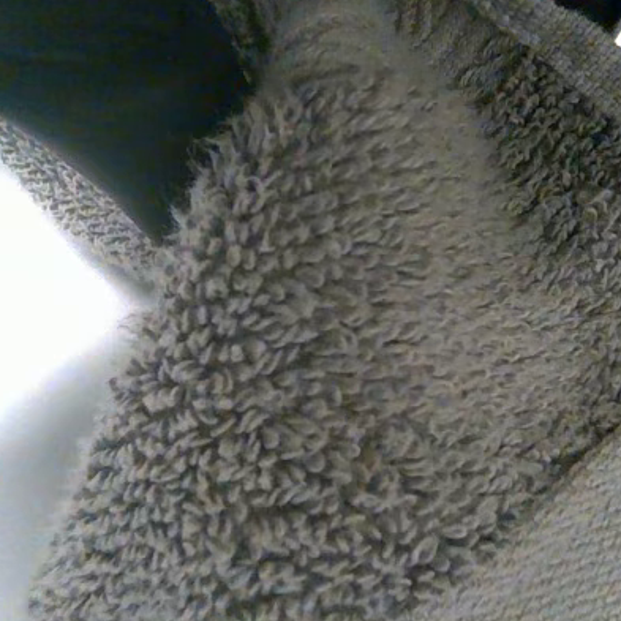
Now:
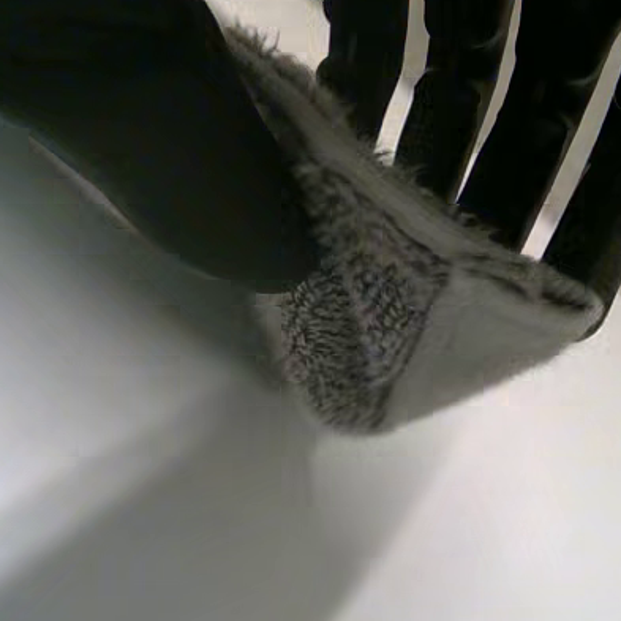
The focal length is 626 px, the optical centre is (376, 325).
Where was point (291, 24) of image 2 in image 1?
out of view
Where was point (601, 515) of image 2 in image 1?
out of view
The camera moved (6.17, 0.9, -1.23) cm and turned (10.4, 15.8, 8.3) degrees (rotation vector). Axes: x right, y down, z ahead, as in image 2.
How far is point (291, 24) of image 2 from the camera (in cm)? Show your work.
Match in image 1: out of view, so can't triangulate
Depth by eye: about 64.5 cm
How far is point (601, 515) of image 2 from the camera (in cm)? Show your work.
Match in image 1: out of view, so can't triangulate
Depth by eye: about 40.1 cm
